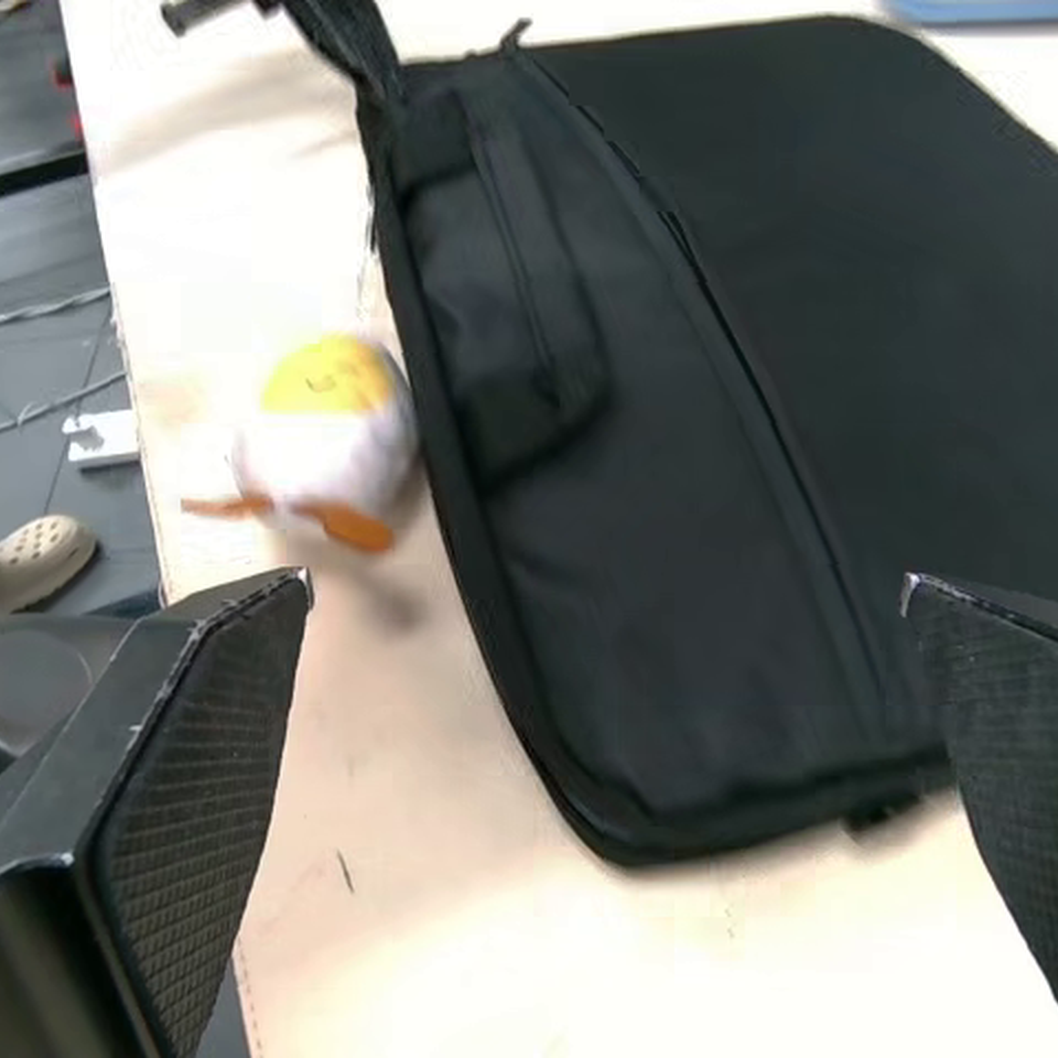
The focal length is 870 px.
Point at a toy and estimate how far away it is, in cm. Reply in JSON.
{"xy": [325, 450], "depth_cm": 25.6}
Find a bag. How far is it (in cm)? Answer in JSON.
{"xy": [770, 331], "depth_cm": 30.2}
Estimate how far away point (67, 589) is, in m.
1.140
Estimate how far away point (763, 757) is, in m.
0.215
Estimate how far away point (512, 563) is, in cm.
25.4
